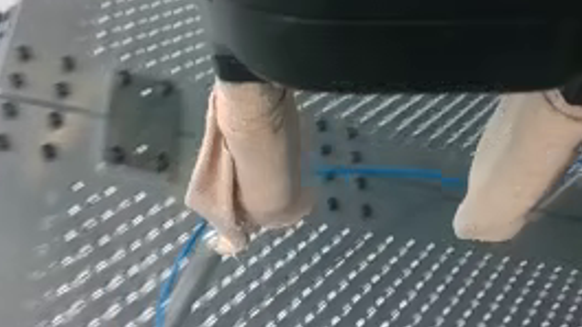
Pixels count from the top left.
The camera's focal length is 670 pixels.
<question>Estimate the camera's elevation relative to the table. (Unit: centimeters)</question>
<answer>about 38.3 cm</answer>
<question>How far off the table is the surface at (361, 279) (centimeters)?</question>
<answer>about 0.0 cm</answer>
